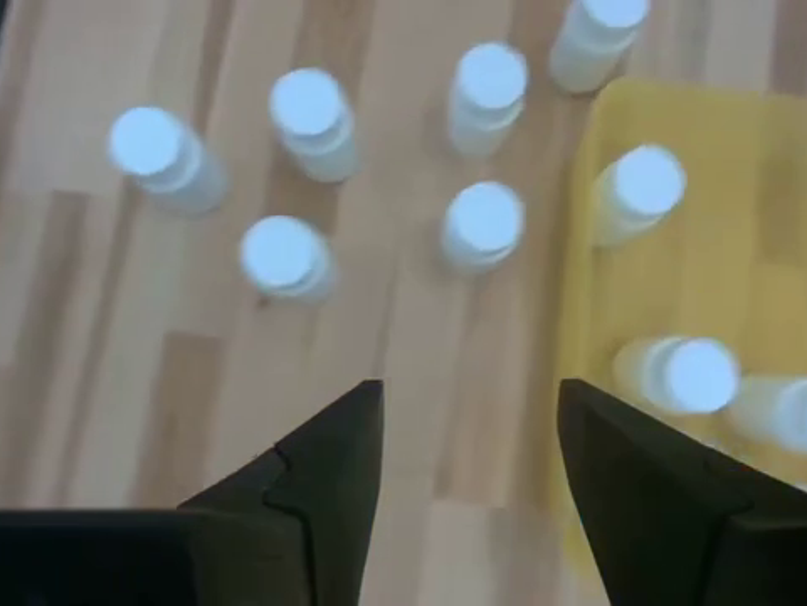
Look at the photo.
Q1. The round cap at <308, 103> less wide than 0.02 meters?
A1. no

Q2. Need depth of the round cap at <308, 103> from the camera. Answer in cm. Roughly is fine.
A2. 27 centimeters

